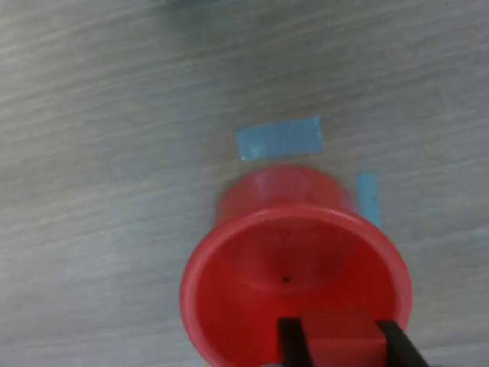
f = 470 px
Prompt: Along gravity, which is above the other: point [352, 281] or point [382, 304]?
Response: point [382, 304]

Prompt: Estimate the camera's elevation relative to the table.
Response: 9 inches

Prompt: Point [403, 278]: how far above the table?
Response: 3 inches

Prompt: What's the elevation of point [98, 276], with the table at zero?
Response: 0 inches

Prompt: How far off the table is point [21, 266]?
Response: 0 inches

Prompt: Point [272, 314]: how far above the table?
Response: 1 inch

